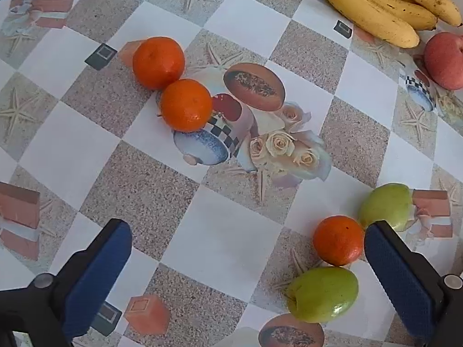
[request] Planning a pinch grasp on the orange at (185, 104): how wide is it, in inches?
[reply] Close to 1.4 inches.
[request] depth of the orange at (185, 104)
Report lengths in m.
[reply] Its depth is about 0.176 metres.
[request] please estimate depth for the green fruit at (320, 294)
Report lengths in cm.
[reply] I'd say 14.7 centimetres.
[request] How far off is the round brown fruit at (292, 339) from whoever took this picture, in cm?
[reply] I'd estimate 16.2 centimetres.
